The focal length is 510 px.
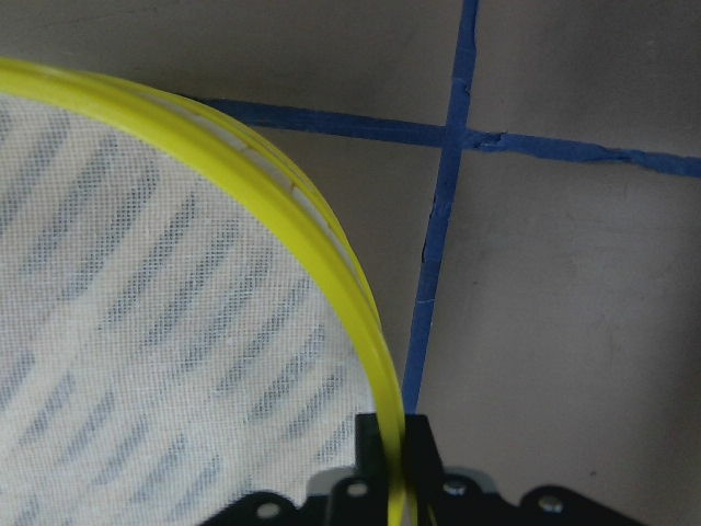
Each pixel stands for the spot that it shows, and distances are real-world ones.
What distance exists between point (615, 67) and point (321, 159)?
0.15 metres

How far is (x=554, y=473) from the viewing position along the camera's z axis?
308mm

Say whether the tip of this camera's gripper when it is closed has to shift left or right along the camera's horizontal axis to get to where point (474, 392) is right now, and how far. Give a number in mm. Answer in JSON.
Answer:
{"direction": "right", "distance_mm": 57}

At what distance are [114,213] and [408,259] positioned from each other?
14.8 centimetres

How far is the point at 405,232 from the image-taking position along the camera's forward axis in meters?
0.26

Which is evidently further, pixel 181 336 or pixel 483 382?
pixel 483 382

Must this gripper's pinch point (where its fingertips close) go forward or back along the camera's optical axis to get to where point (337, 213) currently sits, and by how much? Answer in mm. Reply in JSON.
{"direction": "forward", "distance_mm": 88}

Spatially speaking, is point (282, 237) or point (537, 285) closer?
point (282, 237)

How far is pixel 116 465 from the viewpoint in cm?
17.1

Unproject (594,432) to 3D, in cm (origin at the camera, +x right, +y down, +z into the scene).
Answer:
(14.3, 10.1, 30.2)

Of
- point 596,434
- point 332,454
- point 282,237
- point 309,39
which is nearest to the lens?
point 282,237

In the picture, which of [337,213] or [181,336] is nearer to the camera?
[181,336]

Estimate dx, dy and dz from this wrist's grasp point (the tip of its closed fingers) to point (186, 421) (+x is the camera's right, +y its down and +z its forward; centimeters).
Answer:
(-6.7, -0.5, 0.9)

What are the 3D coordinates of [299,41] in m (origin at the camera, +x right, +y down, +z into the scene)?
(-0.024, -0.098, 0.225)

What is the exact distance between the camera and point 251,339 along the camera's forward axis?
0.16 metres

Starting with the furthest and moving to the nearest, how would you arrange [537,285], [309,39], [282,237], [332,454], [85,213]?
[537,285] → [309,39] → [332,454] → [85,213] → [282,237]

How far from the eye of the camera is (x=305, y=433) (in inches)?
6.76

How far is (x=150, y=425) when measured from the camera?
0.553 ft

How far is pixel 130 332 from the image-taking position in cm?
15.9

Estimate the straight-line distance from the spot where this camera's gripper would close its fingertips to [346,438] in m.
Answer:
0.02

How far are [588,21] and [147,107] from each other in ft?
0.71

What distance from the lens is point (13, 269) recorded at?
150 millimetres

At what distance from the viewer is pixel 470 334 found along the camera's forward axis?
0.902ft

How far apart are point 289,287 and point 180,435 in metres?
0.06

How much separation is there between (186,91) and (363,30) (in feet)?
0.27

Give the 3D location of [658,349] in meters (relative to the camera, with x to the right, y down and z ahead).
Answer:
(0.175, 0.049, 0.291)
